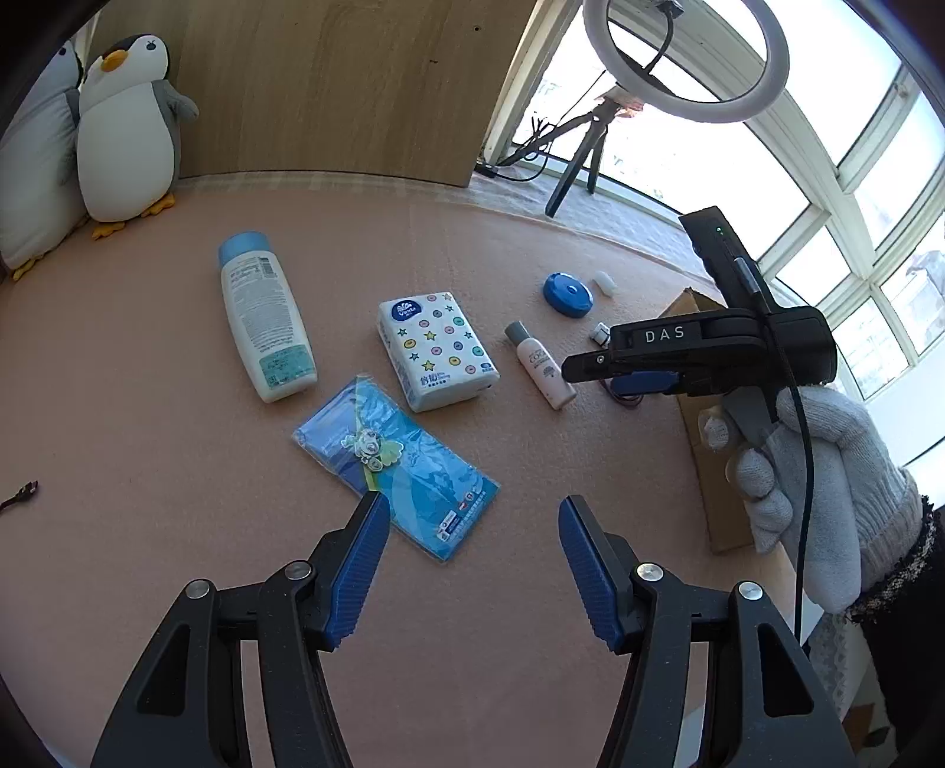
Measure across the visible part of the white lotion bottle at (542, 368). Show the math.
Actual size ≈ 7.4 cm
Edges: (511, 323), (566, 403)
Apparent size = √((566 − 511)² + (403 − 323)²) = 97 px
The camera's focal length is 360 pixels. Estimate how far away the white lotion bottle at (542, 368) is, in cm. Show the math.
Depth = focal length × actual size / apparent size = 360 × 7.4 / 97 = 27.5 cm
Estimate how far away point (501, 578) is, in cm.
18.9
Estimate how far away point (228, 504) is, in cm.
15.8
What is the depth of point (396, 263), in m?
0.287
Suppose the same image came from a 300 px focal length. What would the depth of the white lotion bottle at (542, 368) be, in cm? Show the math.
Depth = focal length × actual size / apparent size = 300 × 7.4 / 97 = 22.9 cm
